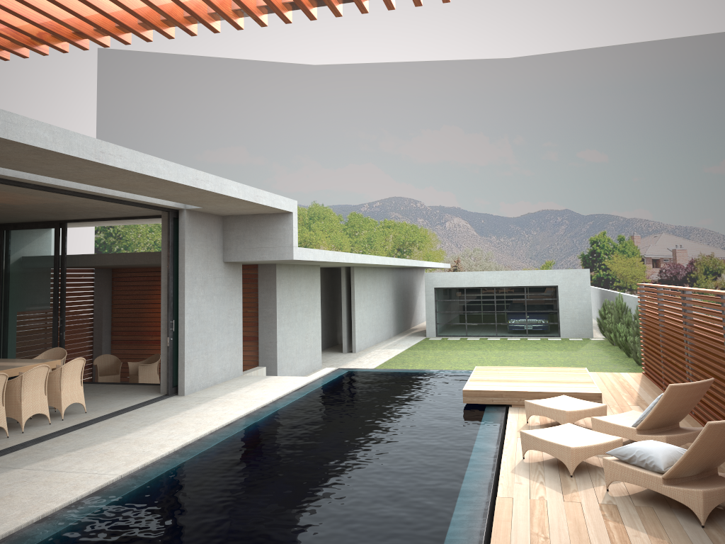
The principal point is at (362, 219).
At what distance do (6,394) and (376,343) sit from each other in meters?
17.1

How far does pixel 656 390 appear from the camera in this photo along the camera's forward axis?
1040 cm

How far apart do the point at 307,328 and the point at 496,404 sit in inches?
324

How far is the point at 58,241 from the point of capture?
12698 mm

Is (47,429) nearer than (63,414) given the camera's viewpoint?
Yes

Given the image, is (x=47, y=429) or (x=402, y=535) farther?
(x=47, y=429)

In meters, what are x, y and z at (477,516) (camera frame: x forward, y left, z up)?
(5.20, -0.96, -2.47)

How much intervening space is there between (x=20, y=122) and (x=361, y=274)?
17.6 metres

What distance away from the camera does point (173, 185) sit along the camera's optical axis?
27.4ft

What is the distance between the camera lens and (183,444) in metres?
7.67

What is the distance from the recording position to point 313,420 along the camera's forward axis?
882 cm

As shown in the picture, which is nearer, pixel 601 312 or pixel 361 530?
pixel 361 530

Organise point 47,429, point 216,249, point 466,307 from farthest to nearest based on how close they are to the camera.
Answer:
1. point 466,307
2. point 216,249
3. point 47,429

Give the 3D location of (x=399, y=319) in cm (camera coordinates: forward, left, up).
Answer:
(2909, -173, -466)

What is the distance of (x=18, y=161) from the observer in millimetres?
6521

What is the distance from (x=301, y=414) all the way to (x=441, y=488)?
12.2 ft

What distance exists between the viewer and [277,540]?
15.8 feet

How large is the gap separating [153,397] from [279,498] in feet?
18.5

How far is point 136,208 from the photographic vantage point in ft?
35.9

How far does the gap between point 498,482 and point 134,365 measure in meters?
10.3

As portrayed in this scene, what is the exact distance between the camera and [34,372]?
854 cm

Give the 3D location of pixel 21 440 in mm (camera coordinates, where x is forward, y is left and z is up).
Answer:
(7908, 4309, -2798)

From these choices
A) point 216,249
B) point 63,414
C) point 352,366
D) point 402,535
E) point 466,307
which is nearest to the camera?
point 402,535
